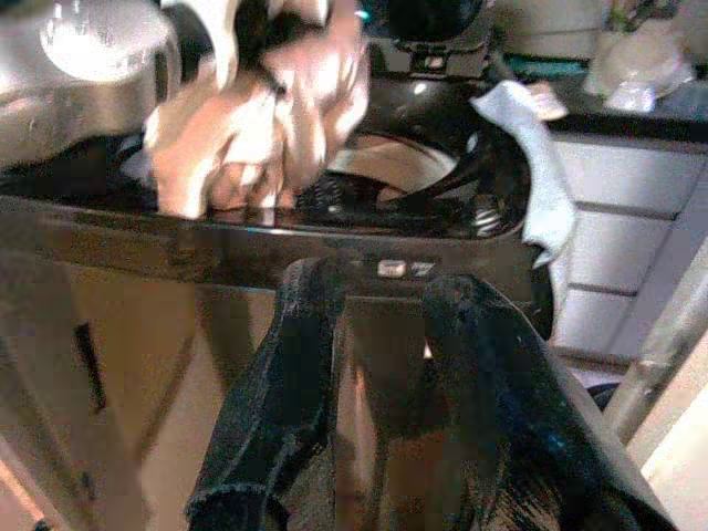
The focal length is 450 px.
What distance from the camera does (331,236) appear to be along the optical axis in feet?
1.037

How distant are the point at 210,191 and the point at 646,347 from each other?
1.076ft

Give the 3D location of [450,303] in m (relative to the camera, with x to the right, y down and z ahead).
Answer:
(0.019, 0.008, 0.085)

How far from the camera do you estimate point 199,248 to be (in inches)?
13.16

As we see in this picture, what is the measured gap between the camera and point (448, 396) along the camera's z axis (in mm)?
81

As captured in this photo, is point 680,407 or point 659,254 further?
point 659,254

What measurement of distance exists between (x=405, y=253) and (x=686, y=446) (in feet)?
0.710

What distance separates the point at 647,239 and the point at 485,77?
60.1cm

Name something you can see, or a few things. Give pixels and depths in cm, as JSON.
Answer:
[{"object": "pale cloth", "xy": [260, 105], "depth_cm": 29.8}]

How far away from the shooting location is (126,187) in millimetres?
372

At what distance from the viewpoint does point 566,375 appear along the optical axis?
6.4 cm

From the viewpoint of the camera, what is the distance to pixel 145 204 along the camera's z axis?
0.345 m

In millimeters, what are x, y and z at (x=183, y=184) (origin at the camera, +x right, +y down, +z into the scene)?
(-119, -53, 313)

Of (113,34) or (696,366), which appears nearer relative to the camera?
(113,34)

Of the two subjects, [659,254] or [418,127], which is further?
[659,254]

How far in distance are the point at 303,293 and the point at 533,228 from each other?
0.280 meters

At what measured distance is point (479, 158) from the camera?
1.497 ft

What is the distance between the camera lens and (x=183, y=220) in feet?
1.072
